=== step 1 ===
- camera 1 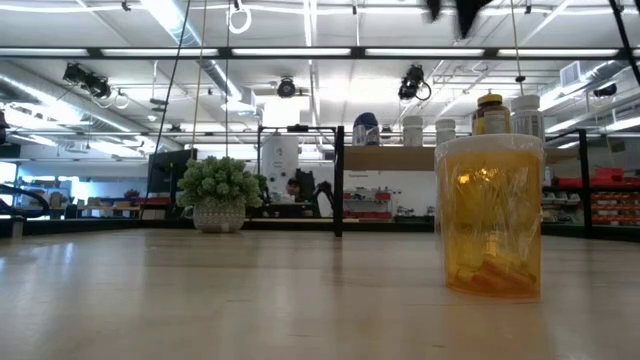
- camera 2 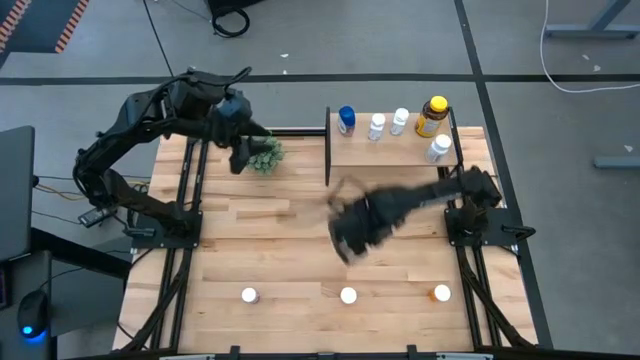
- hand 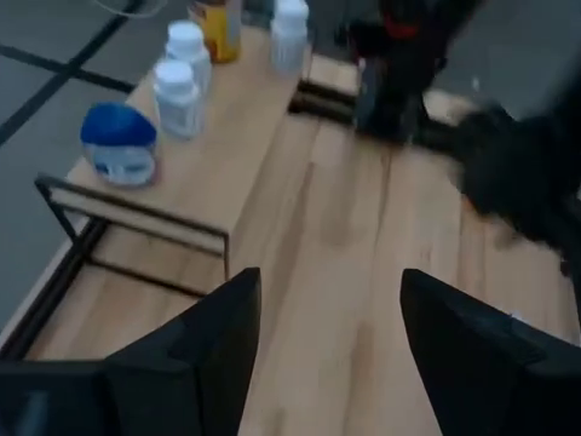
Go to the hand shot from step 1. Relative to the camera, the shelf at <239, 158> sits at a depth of 48.1 cm.
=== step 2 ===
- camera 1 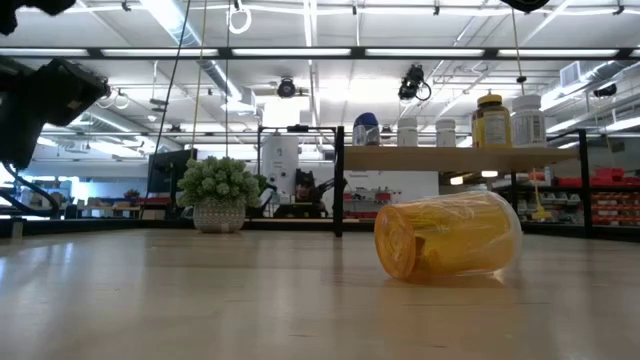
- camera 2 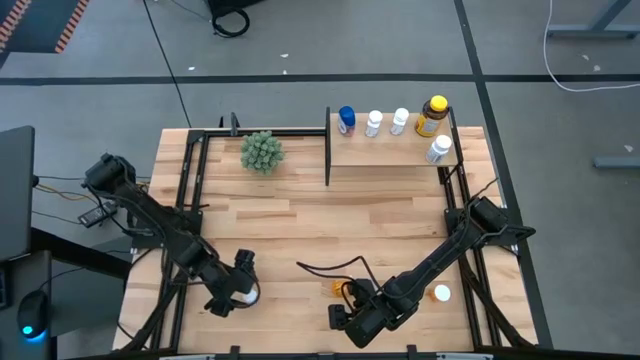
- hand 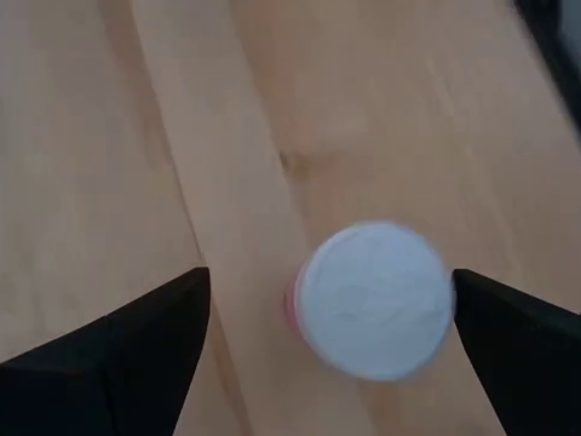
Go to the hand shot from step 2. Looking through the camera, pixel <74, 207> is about 17.6 cm away.
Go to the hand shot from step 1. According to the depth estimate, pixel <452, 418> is 7.9 cm from the camera.
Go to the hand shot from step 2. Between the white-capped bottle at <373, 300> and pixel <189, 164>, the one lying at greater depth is pixel <189, 164>.
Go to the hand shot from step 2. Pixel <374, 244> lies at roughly 10.4 cm from the camera.
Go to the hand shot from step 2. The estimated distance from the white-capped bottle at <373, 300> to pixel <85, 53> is 18.4 cm.
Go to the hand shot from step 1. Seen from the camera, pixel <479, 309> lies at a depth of 7.9 cm.
